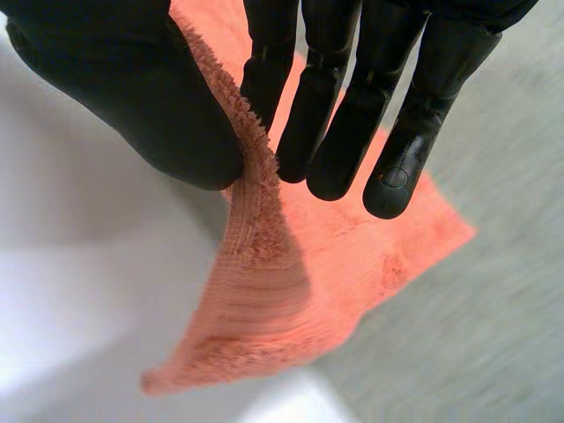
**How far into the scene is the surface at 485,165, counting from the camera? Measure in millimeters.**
~531 mm

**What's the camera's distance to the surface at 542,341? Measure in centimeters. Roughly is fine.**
~51 cm

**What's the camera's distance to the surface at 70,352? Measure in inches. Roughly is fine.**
~12 in

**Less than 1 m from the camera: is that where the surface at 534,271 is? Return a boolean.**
true

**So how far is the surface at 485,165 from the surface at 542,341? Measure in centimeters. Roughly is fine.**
~27 cm

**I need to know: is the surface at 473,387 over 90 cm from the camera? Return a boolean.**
false

